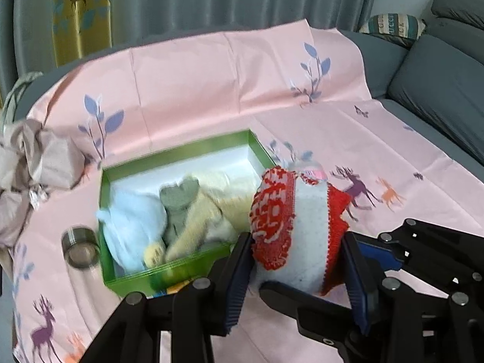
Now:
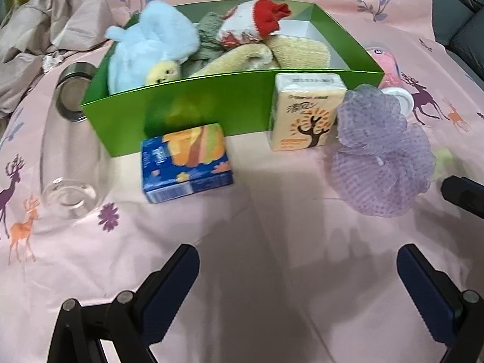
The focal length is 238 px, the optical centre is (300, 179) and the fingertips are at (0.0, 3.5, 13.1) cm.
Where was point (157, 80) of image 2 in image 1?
[151, 259]
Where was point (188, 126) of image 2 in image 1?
[181, 280]
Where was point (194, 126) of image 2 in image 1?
[184, 280]
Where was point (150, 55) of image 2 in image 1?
[140, 240]
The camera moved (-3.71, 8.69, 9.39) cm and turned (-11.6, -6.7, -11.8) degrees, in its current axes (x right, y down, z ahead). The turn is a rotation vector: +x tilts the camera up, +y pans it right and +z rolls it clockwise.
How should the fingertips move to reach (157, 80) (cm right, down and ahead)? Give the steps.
In image 1: (151, 259)
Lens distortion: too large to triangulate
Depth by eye ≈ 14.7 cm
Right of the camera ≈ -11.1 cm
Down from the camera ≈ -7.6 cm
Offset = (right, down, depth) - fingertips = (-11.1, -7.6, 14.7) - (0.0, 3.5, 13.1) = (-11.1, -11.1, 1.6) cm
If I closed now, would that point be between the fingertips? no
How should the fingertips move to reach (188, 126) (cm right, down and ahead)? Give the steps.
In image 1: (181, 280)
Lens distortion: too large to triangulate
Depth by eye ≈ 18.3 cm
Right of the camera ≈ -9.6 cm
Down from the camera ≈ -4.5 cm
Offset = (right, down, depth) - fingertips = (-9.6, -4.5, 18.3) - (0.0, 3.5, 13.1) = (-9.6, -8.0, 5.2) cm
If I closed now, would that point be between the fingertips? no
